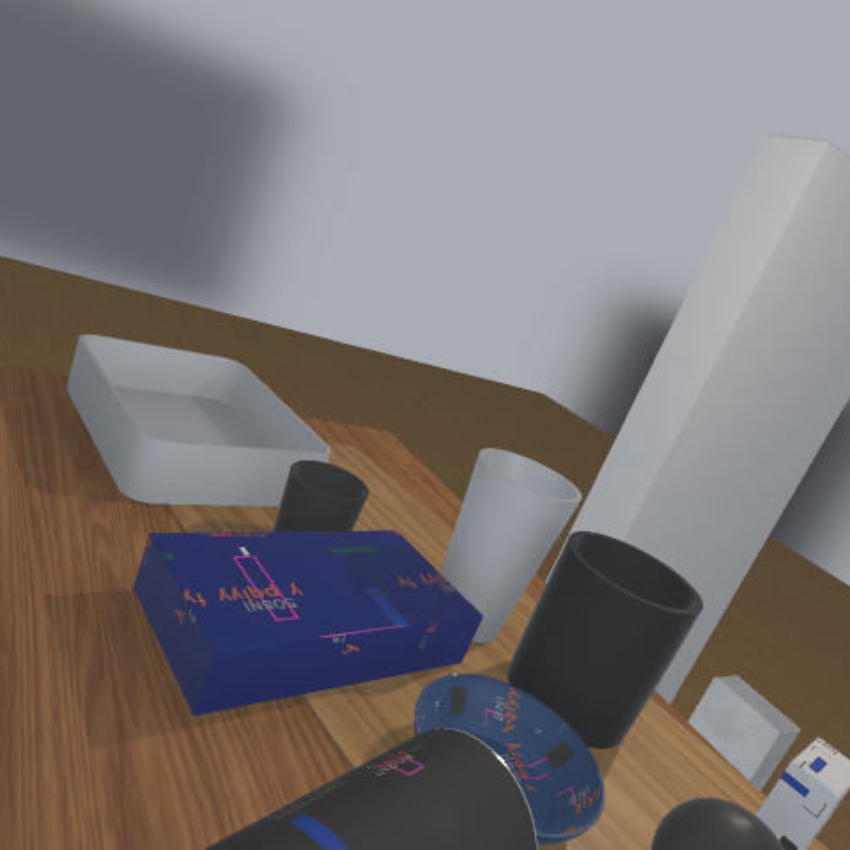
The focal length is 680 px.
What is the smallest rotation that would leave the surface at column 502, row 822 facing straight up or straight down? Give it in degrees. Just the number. 34
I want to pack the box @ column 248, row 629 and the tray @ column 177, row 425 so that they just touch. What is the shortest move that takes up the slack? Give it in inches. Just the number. 3.5
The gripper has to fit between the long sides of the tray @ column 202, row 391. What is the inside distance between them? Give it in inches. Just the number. 5.7
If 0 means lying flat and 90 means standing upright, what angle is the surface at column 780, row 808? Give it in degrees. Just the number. 90
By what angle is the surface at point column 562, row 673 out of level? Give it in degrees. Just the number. 88
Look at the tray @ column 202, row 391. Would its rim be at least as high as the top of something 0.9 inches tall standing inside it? Yes
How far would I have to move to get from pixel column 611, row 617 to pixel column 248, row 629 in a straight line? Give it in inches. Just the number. 7.4
